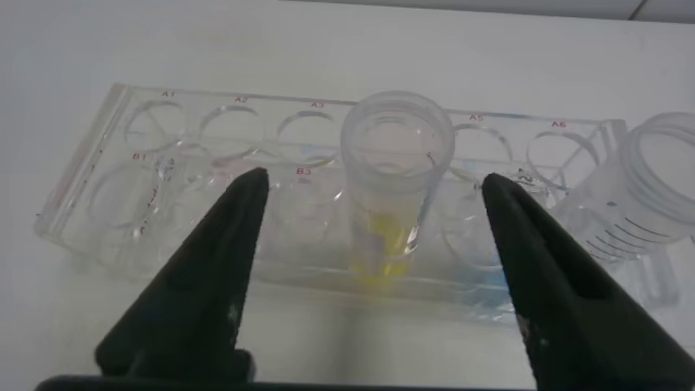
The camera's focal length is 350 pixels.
From the camera, how far is the surface at (258, 36)? A rough figure will do. Reply in plain English.

Roughly 30 cm from the viewpoint.

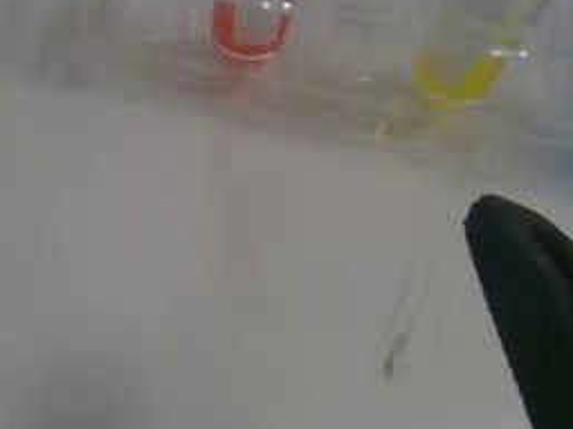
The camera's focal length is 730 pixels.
From the camera, how far is the surface at (151, 329)? A rough figure will do. Reply in plain English.

Roughly 25 cm from the viewpoint.

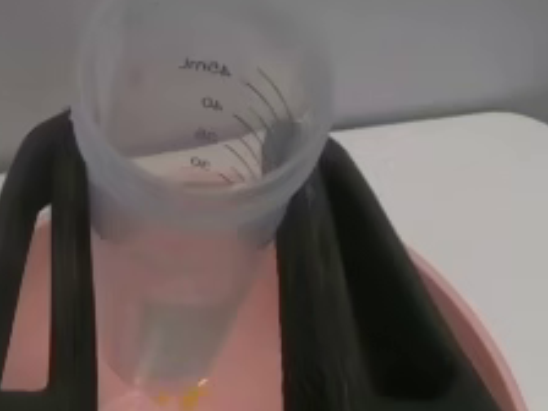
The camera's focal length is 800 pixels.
From the camera, how far is the surface at (412, 201)? A rough figure will do. Reply in plain English.

Roughly 32 cm from the viewpoint.

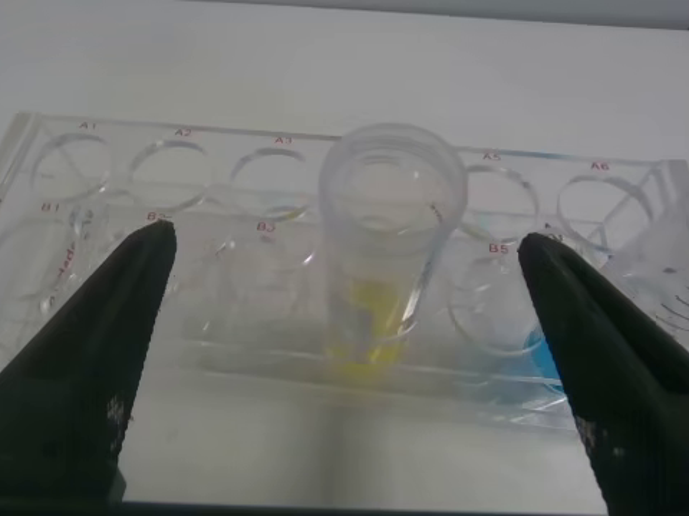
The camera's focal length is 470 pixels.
From the camera, how far is the surface at (409, 369)? A rough figure will do. Reply in plain English.

Roughly 20 cm from the viewpoint.

